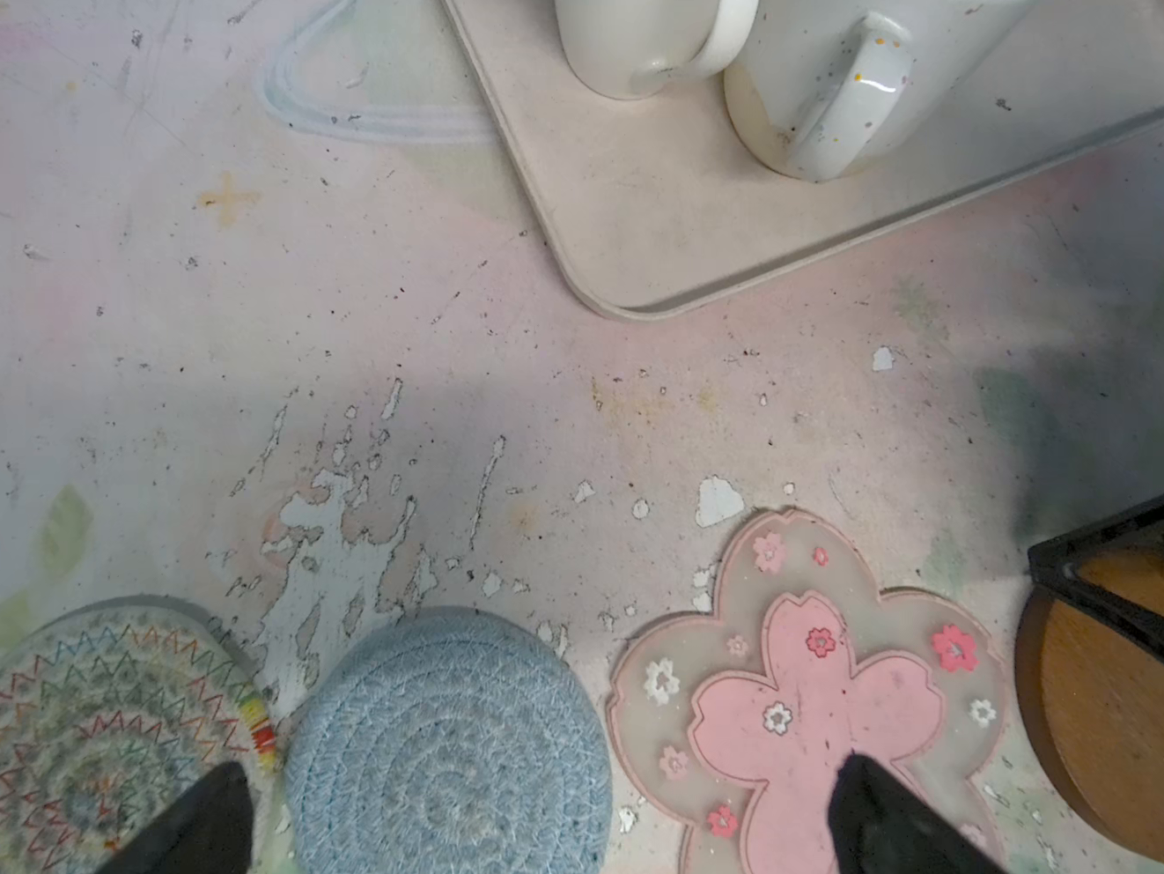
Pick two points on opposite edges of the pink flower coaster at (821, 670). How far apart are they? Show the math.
Real size ≈ 15.2 cm
Edge pixels: (634, 782), (989, 643)
Size in pixels = √((989 − 634)² + (782 − 643)²) = 381 px
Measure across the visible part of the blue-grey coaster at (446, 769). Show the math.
Real size ≈ 10.8 cm
Edge pixels: (286, 765), (608, 765)
Size in pixels = 608 − 286 = 322 px
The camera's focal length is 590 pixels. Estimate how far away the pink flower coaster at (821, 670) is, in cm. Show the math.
Depth = focal length × real size / size in pixels = 590 × 15.2 / 381 = 23.5 cm
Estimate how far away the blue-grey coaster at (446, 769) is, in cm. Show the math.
Depth = focal length × real size / size in pixels = 590 × 10.8 / 322 = 19.8 cm
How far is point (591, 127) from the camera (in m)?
0.27
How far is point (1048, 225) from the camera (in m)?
0.29
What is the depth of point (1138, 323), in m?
0.28
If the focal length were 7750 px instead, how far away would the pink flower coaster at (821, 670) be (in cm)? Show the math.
Depth = focal length × real size / size in pixels = 7750 × 15.2 / 381 = 309.2 cm
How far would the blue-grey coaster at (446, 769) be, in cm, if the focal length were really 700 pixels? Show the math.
Depth = focal length × real size / size in pixels = 700 × 10.8 / 322 = 23.5 cm
